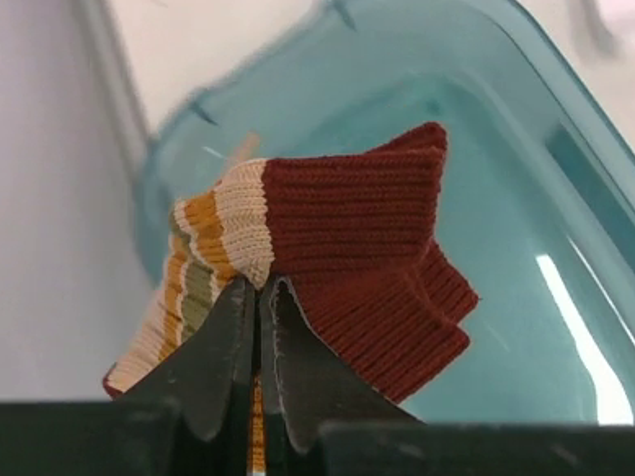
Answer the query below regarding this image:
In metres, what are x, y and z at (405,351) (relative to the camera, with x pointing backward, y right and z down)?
(-0.161, 0.021, 0.028)

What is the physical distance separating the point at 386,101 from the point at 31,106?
25.6cm

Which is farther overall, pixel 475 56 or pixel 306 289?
pixel 475 56

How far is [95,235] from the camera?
468mm

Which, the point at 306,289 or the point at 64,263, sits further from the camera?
the point at 64,263

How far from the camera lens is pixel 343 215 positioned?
14.5 cm

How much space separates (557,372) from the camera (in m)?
0.392

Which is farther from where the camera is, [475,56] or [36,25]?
[36,25]

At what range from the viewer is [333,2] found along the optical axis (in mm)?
345

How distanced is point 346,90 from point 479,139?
8.8 cm

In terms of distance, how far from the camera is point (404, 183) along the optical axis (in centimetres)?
14.4

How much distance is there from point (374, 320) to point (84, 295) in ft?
1.071

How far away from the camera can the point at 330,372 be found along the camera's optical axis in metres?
0.091

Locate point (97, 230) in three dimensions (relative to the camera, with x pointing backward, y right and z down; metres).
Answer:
(-0.471, -0.168, -0.006)

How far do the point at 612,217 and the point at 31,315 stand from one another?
13.21 inches

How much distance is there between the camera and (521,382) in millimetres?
397

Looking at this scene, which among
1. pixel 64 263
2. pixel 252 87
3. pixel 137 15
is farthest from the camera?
pixel 137 15

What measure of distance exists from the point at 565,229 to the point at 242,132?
0.665 feet

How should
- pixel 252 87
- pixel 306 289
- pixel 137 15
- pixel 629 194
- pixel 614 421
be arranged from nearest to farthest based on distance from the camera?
pixel 614 421 → pixel 306 289 → pixel 629 194 → pixel 252 87 → pixel 137 15

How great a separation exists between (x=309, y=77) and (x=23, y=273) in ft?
0.710

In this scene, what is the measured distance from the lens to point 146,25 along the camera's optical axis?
18.60 inches

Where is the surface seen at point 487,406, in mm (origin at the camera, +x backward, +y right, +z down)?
(-402, 102, 102)

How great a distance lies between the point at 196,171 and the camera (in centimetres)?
38.8
